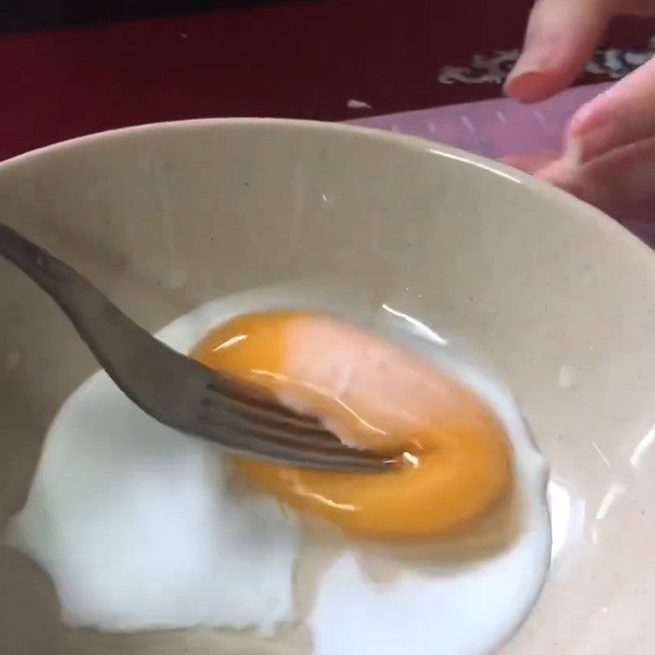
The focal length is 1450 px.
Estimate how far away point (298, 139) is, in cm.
24.4
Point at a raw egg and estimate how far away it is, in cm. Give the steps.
Position in the image: (369, 420)
Endpoints: (216, 328), (492, 504)
Size in pixels = √((492 - 216)² + (504 - 328)²) = 327 px
Real size ≈ 5.2 cm
Distance from the camera = focal length × real size / size in pixels = 1450 × 5.2 / 327 = 23.1 cm
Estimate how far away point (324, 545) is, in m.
0.22
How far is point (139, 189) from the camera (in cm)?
24.5
